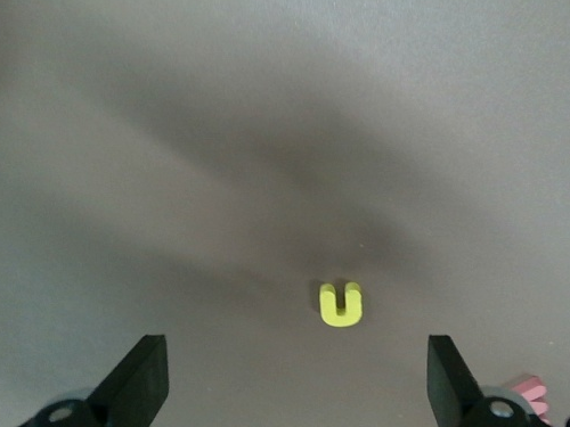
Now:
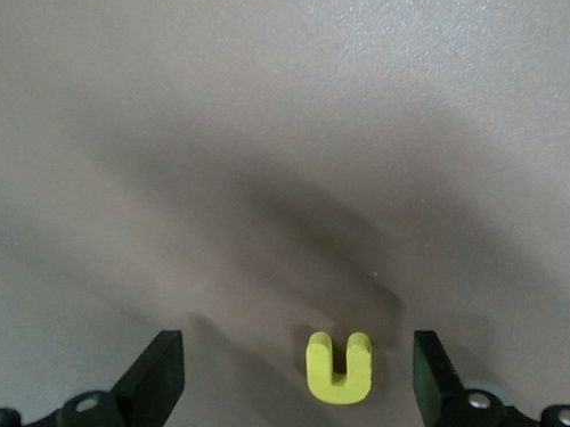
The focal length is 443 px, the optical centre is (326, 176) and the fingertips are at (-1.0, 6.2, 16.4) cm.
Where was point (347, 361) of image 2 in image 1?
[345, 300]
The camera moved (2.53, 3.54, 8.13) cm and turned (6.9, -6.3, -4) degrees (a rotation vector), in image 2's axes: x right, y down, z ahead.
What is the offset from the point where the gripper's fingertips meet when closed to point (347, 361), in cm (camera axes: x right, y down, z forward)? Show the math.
Same point in image 1: (345, 300)
Lens distortion: small
With the camera's turn undone = (345, 300) rotated by (-6.9, 6.3, 4) degrees = (385, 364)
Disparity in x = 385 - 347 = 38 px
Pixels from centre = 385 - 326 = 59 px
Depth = (focal length × move right - pixels from centre × move ahead) / disparity = (443 × 2.53 - 59 × 8.13) / 38 = (1120.79 - 479.67) / 38 = 641.12 / 38 = 16.9 cm
Right of the camera = (x - centre x) × depth / focal length = (347 - 326) × 16.9 / 443 = 0.8 cm
Down from the camera = (y - centre y) × depth / focal length = (361 - 176) × 16.9 / 443 = 7.1 cm
Offset = (right, down, depth) - fingertips = (0.8, 7.1, 16.9) - (-1.0, 6.2, 16.4) = (1.8, 0.9, 0.5) cm
Between the fingers? yes
